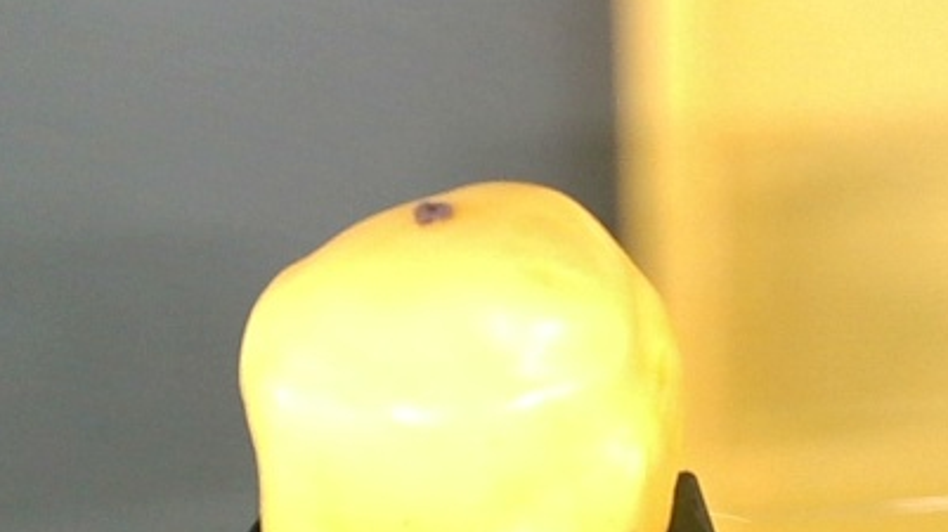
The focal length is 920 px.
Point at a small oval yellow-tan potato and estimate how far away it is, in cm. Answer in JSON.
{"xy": [462, 450], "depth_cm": 11.5}
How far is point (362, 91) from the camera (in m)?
0.283
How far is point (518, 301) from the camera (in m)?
0.117
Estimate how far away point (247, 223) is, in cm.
29.2
